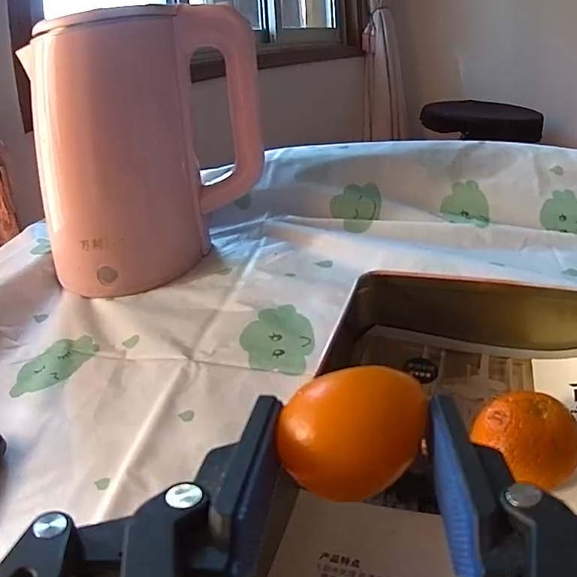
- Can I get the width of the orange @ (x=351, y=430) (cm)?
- 3.5 centimeters
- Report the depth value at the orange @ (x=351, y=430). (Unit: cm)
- 9.9 centimeters
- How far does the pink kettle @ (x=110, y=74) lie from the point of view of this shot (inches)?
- 10.0 inches
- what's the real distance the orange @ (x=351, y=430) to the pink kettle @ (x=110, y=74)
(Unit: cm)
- 28.8 centimeters
